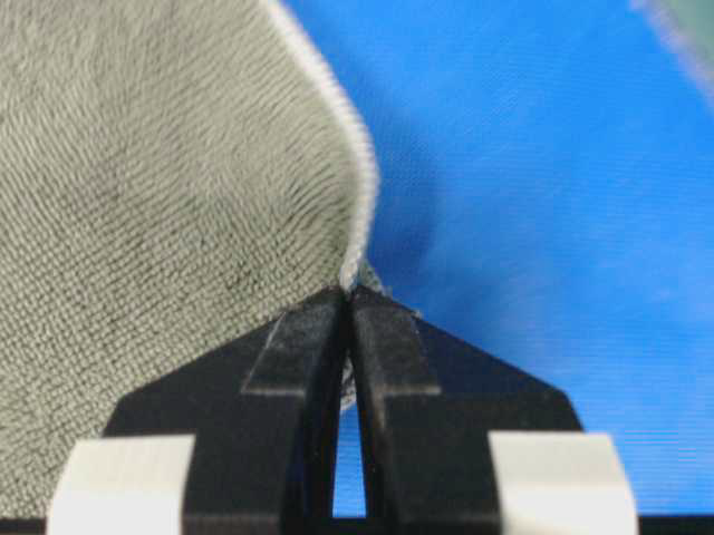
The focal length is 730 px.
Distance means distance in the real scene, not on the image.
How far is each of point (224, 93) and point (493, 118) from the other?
0.224 feet

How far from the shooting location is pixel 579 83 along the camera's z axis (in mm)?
187

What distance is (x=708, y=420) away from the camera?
18.5cm

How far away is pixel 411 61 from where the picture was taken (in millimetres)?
184

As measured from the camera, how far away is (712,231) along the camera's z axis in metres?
0.188

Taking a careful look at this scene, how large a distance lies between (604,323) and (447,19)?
0.286 ft

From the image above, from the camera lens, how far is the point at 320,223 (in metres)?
0.176

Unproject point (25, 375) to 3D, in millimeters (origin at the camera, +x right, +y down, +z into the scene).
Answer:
(-80, 24, 178)

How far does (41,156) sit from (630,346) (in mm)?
155

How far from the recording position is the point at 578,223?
0.186 meters

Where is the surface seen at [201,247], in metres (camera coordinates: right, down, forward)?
(-0.037, -0.007, 0.180)

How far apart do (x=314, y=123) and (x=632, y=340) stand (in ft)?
0.320

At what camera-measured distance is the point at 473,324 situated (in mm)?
182

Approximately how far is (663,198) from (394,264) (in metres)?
0.072

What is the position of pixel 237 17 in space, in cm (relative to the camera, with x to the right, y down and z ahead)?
(-2.9, -6.6, 18.2)

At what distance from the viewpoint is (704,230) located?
188 mm

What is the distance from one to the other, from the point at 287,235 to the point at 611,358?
0.088 metres

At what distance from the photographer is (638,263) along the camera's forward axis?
186 millimetres
